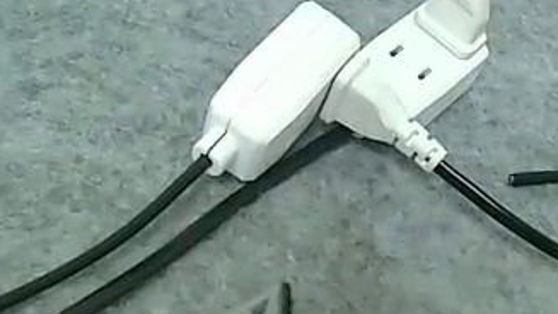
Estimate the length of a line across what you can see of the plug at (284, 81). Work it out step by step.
Actual size ≈ 5.8 cm
Opposite edges: (209, 169), (338, 19)
Apparent size = √((338 − 209)² + (169 − 19)²) = 198 px
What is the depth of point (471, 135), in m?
0.267
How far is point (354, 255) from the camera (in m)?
0.220
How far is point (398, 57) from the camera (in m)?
0.248
